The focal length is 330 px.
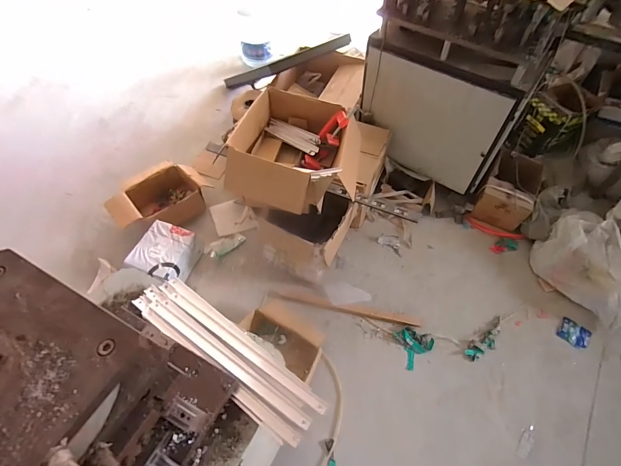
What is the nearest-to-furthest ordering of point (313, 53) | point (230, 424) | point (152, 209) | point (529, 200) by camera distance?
point (230, 424) < point (529, 200) < point (152, 209) < point (313, 53)

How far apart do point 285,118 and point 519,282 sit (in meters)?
1.39

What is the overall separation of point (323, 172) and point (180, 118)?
169.0 cm

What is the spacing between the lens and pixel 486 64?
4.191 ft

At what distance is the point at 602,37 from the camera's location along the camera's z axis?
4.559 feet

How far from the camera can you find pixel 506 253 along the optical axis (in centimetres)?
170.4

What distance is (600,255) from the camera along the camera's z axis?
4.807 feet

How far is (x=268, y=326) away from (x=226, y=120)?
61.59 inches

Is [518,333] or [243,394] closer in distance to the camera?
[243,394]

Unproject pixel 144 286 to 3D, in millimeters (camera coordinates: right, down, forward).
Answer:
(-330, 107, 672)

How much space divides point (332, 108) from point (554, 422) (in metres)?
1.57

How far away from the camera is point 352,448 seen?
1208mm

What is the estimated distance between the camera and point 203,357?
21.28 inches

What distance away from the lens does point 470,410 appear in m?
1.29

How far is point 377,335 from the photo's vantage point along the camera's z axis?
1.46 meters

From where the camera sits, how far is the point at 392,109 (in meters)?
1.67

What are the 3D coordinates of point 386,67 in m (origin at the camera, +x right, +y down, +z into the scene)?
(0.360, -0.771, 1.533)

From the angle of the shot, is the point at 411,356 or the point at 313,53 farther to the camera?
the point at 313,53

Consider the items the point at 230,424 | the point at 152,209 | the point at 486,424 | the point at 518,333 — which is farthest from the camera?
the point at 152,209

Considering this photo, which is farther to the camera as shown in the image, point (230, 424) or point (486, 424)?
point (486, 424)

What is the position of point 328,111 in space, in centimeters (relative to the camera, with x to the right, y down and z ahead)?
(7.7, -49.1, 134.5)

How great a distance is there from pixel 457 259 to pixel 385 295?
46.0 centimetres

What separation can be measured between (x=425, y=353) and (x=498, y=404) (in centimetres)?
35.2
